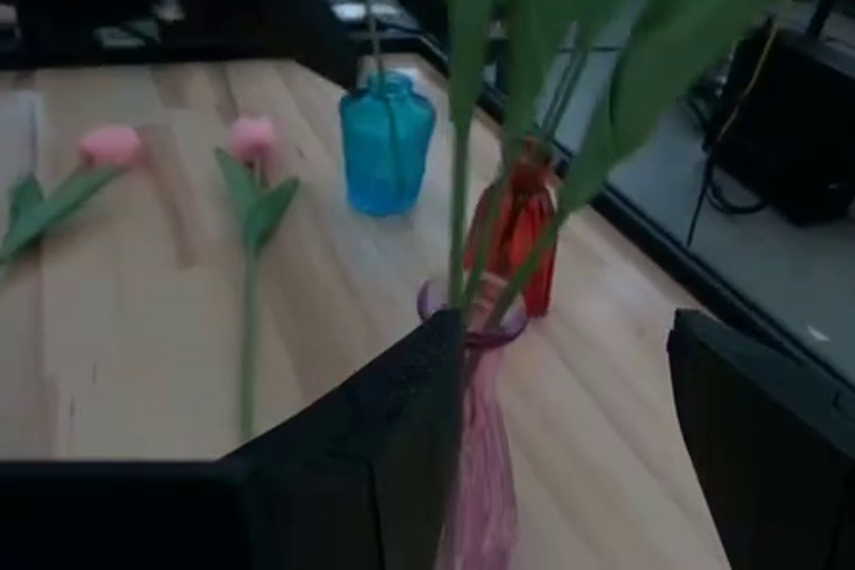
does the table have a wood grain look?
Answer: yes, it does
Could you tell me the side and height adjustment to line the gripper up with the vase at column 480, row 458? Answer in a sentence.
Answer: Lining the jaws up with the vase at column 480, row 458 requires a translation of 2.7 centimeters to the left and 15.4 centimeters down.
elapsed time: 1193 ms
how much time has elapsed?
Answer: 1193 ms
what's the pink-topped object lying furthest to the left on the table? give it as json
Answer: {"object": "pink tulip"}
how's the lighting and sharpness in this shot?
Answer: dim and a bit blurry
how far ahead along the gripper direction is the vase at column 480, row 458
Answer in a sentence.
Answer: Looking down the gripper's axis, the fingertips are behind the vase at column 480, row 458 by 14.4 centimeters.
